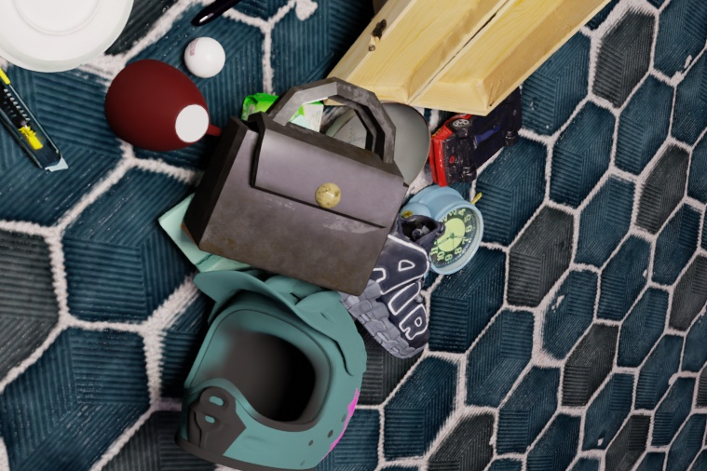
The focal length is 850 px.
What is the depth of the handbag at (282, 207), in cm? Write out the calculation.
Edges: (347, 81), (265, 271)
Real size ≈ 20.4 cm
Size in the image = √((347 - 265)² + (271 - 81)²) = 207 px
Depth = focal length × real size / size in the image = 850 × 20.4 / 207 = 83.8 cm
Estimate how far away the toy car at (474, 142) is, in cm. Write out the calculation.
Edges: (428, 161), (521, 120)
Real size ≈ 13.6 cm
Size in the image = √((521 - 428)² + (161 - 120)²) = 102 px
Depth = focal length × real size / size in the image = 850 × 13.6 / 102 = 113.3 cm
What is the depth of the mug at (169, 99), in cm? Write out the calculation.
Edges: (104, 104), (207, 105)
Real size ≈ 9.8 cm
Size in the image = √((207 - 104)² + (105 - 104)²) = 103 px
Depth = focal length × real size / size in the image = 850 × 9.8 / 103 = 80.9 cm
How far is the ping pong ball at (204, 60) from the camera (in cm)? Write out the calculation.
Edges: (183, 57), (225, 57)
Real size ≈ 4.2 cm
Size in the image = 225 - 183 = 42 px
Depth = focal length × real size / size in the image = 850 × 4.2 / 42 = 85.0 cm
